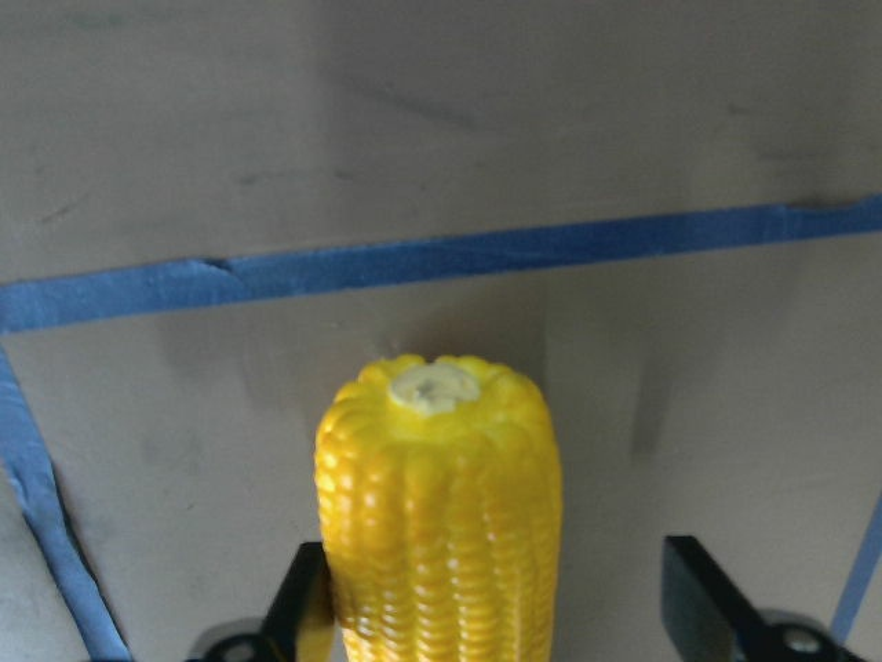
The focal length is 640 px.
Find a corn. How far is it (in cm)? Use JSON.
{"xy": [438, 465], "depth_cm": 11.2}
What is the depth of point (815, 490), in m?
0.20
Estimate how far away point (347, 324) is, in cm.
14.3
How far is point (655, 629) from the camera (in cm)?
21.8
